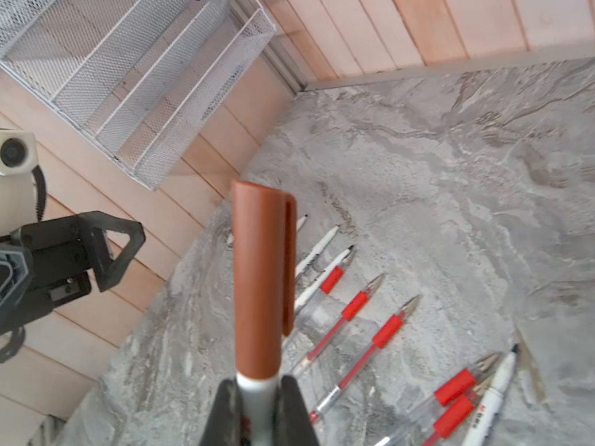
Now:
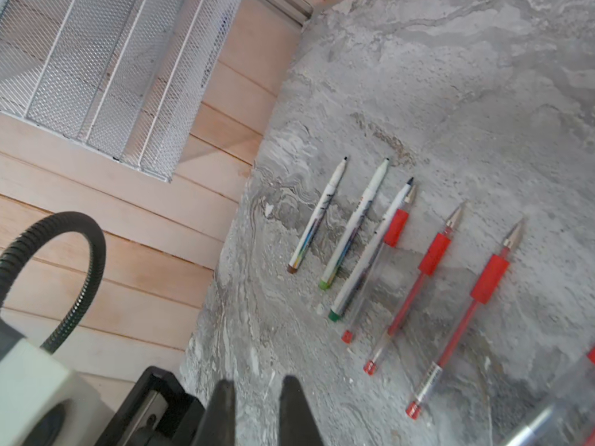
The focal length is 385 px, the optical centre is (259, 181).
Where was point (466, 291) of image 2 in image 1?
[369, 338]
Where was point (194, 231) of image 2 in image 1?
[159, 241]
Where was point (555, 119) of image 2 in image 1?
[455, 232]
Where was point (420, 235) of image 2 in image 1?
[348, 289]
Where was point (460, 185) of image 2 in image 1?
[384, 260]
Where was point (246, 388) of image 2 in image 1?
[175, 385]
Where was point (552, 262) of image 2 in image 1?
[429, 328]
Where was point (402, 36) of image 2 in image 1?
[371, 135]
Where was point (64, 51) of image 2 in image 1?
[95, 53]
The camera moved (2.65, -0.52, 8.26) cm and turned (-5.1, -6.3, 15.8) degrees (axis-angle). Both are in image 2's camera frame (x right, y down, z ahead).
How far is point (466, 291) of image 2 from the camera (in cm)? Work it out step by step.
In image 1: (369, 338)
Lens distortion: small, but non-square pixels can throw off triangulation
Depth by eye ≈ 26.0 cm
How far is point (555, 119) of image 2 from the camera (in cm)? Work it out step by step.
In image 1: (455, 232)
Lens distortion: small
Without the rotation = (455, 232) rotated by (5.1, 6.3, -15.8) degrees = (513, 135)
Shift in x = 513 − 555 = -42 px
Pixels from centre = 513 − 259 = 254 px
Depth = (focal length × move right − pixels from centre × move ahead) ÷ shift = (385 × 2.65 − 254 × 8.26) ÷ (-42) = (1020.25 − 2098.04) ÷ (-42) = -1077.79 ÷ (-42) = 25.7 cm
